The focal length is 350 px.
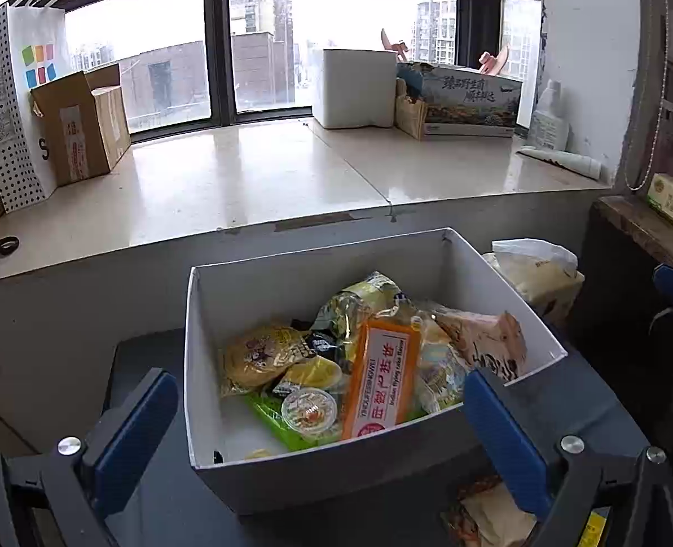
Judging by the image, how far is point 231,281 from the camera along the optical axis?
0.34m

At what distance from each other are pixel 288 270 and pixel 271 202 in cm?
10.8

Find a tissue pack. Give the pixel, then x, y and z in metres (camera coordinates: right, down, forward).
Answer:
(537, 268), at (0.252, -0.006, 0.382)

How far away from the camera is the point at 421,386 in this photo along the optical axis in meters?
0.29

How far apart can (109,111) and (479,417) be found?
0.77m

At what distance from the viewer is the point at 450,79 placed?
62.7cm

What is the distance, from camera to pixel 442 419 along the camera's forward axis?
0.20 metres

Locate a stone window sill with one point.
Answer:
[273, 178]

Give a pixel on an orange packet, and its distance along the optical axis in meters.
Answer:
(381, 376), 0.278 meters

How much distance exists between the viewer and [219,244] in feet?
1.20

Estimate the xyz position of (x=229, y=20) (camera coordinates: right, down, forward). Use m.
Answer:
(-0.248, -0.605, 0.638)

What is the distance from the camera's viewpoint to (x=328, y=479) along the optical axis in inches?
8.51

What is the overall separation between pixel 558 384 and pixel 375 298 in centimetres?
25.8

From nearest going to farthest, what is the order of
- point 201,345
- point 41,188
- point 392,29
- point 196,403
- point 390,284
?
1. point 196,403
2. point 201,345
3. point 390,284
4. point 41,188
5. point 392,29

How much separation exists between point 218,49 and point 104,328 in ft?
2.21

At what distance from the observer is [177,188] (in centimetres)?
45.7

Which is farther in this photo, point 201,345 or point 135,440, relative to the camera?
point 201,345

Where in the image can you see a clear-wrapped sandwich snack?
(493, 528)

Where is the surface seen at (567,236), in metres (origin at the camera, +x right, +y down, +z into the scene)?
(0.449, -0.070, 0.564)

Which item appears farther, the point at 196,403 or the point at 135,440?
the point at 196,403

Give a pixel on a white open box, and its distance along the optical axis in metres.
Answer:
(307, 486), 0.217 metres

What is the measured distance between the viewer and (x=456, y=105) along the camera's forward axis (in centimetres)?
66.8
